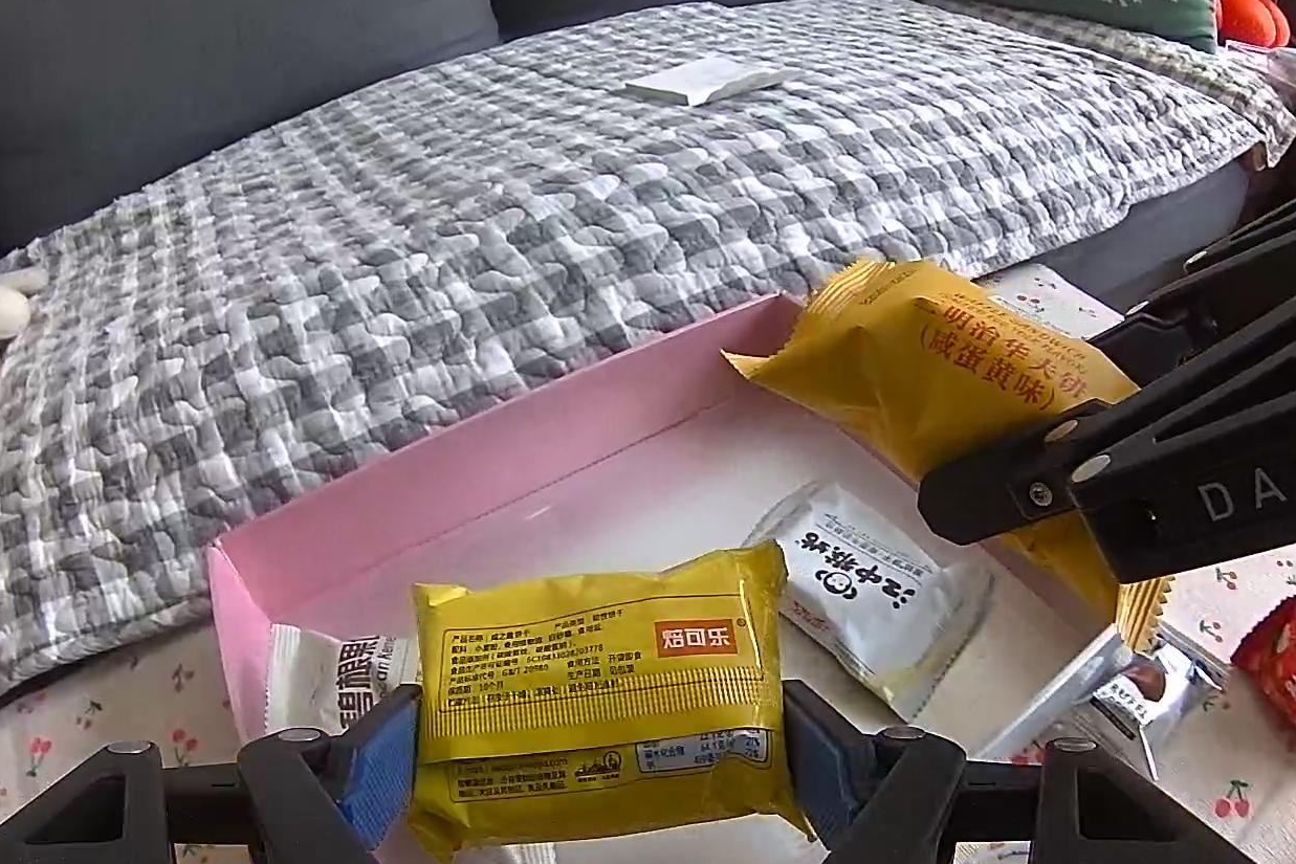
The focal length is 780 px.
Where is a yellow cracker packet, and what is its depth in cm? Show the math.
Pixel: (603, 677)
Edge pixels: (583, 575), (616, 836)
Apparent size = √((616 − 583)² + (836 − 575)²) = 263 px
True size ≈ 4.8 cm
Distance from the camera = focal length × true size ÷ apparent size = 780 × 4.8 ÷ 263 = 14.2 cm
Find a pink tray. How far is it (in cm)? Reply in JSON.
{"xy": [434, 467], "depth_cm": 28.3}
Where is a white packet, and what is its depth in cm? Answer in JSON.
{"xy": [875, 582], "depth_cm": 23.4}
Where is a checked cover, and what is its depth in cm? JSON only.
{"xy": [442, 226], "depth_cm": 35.7}
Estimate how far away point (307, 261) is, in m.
0.370
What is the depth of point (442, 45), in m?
0.665
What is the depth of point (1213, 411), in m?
0.083
